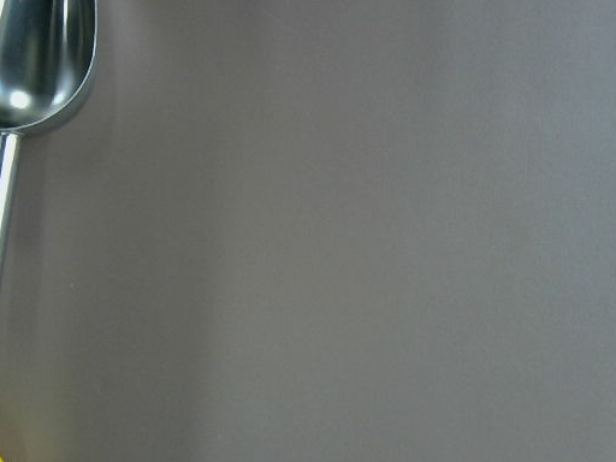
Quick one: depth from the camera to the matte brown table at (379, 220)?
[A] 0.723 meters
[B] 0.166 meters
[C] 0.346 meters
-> C
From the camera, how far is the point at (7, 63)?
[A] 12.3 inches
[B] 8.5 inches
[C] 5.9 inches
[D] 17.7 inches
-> A
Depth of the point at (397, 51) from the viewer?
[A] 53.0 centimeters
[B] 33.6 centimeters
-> B
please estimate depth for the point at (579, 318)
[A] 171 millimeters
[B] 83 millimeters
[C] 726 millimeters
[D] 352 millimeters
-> D
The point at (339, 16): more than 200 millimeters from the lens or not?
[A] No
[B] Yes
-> B
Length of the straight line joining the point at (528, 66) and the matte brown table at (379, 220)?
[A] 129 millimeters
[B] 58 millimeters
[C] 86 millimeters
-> A
